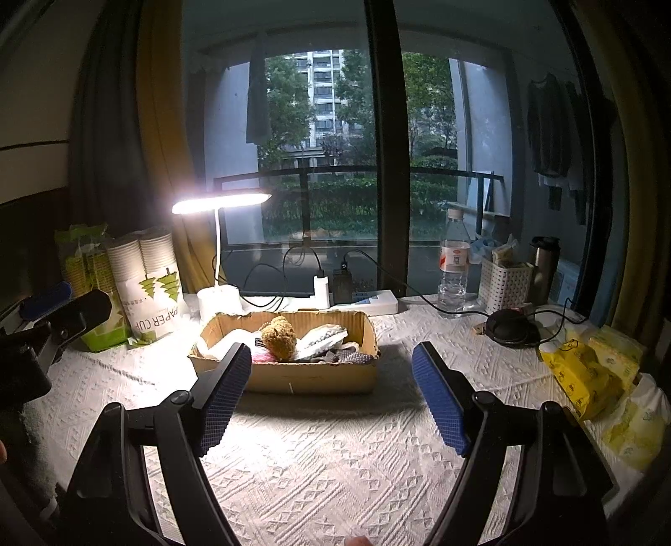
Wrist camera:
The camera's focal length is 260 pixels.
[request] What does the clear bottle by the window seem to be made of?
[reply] It seems to be made of clear plastic.
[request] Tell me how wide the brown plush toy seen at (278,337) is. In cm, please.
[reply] It measures about 5.7 centimetres.
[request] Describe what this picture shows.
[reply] Two black gripper arms with blue textured pads reach over a table with a white patterned cloth, where an open box of soft items, a lit lamp, paper cups, a bottle and yellow packages sit in front of a large window.
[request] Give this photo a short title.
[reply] Grippers over a lamplit table by a window
